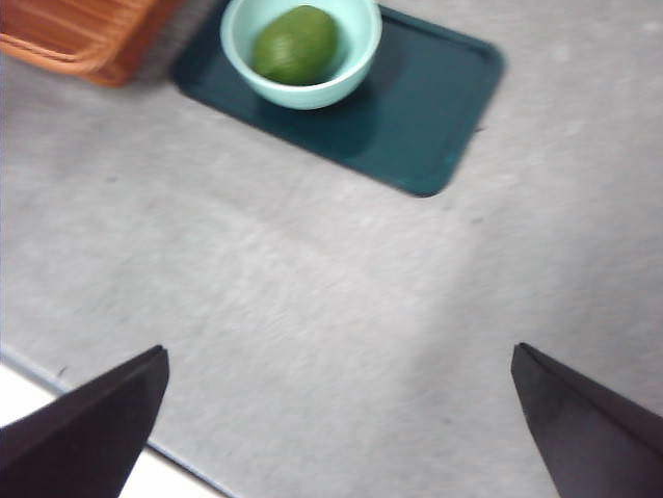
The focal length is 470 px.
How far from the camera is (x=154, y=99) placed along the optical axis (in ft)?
1.394

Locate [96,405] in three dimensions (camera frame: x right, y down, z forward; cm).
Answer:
(-4.6, 3.1, 9.3)

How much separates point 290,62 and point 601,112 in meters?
0.263

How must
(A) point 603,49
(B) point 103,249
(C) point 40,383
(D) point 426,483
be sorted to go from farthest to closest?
(A) point 603,49 > (B) point 103,249 > (C) point 40,383 > (D) point 426,483

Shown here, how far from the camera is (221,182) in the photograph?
1.286ft

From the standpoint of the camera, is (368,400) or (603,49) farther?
(603,49)

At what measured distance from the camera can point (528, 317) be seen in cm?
33.7

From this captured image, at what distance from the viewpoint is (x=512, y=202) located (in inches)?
14.55

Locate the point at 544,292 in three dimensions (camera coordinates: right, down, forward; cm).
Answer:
(15.6, 3.2, 34.3)

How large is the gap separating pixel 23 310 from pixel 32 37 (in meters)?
0.265

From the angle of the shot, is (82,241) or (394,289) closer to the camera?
(394,289)

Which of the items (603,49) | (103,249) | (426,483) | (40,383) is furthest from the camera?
(603,49)

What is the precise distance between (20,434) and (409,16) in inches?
17.70

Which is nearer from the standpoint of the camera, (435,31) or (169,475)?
(169,475)

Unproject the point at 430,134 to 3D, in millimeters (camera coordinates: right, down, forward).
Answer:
(83, -96, 392)

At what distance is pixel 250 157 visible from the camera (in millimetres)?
399

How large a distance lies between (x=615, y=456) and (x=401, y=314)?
26.2 centimetres

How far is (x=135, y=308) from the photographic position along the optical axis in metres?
0.358

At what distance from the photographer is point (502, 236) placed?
1.182 feet

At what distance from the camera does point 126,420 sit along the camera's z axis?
0.340 feet

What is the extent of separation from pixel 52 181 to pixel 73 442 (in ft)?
1.238

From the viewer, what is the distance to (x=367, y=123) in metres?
0.401

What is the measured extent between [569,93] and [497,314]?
21.0cm
